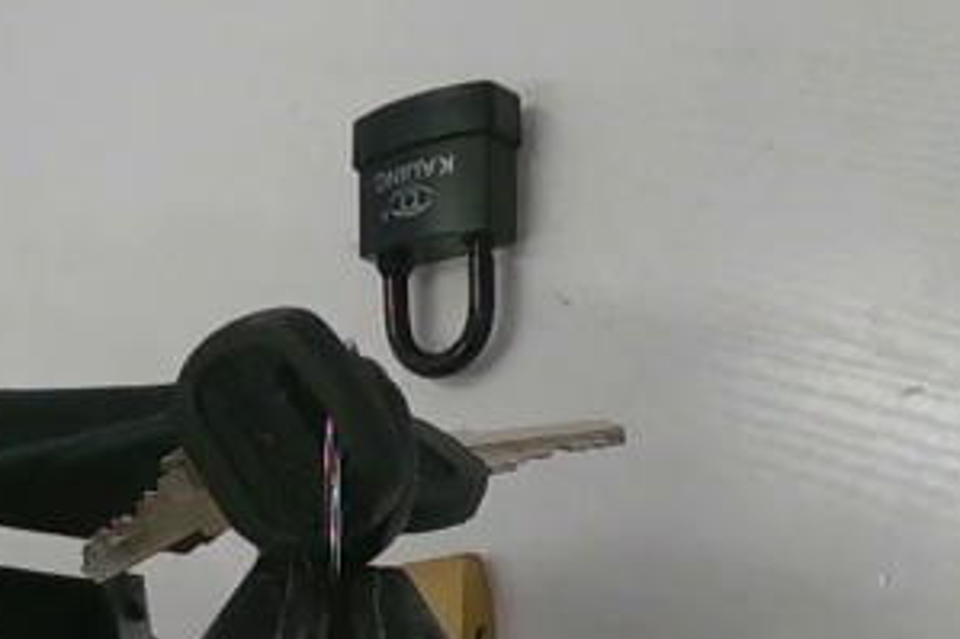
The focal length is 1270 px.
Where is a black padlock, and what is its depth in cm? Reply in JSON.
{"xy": [438, 152], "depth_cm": 38.9}
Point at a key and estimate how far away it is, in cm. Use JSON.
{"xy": [181, 515], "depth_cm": 26.0}
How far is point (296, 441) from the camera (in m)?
0.130
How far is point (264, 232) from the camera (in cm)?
47.4
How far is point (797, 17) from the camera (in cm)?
34.5
